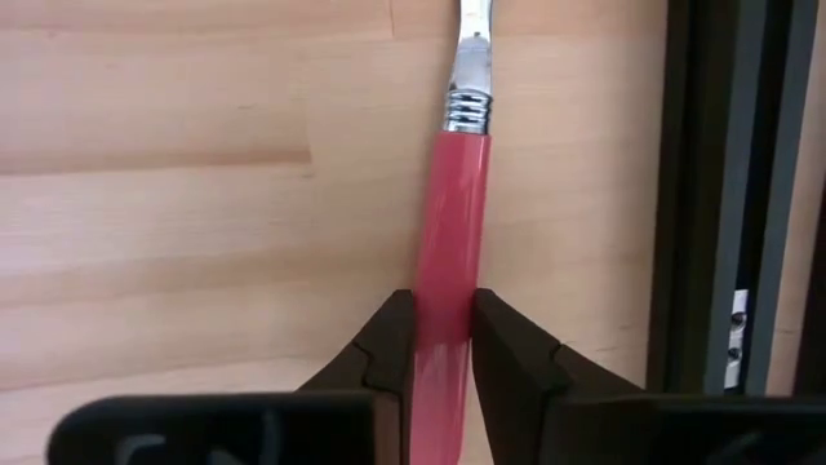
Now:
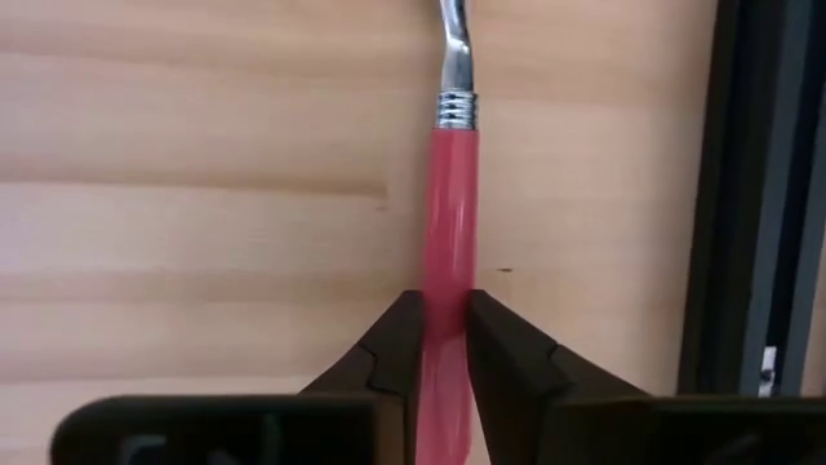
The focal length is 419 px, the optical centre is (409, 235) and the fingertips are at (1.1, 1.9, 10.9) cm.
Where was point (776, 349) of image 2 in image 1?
[747, 292]
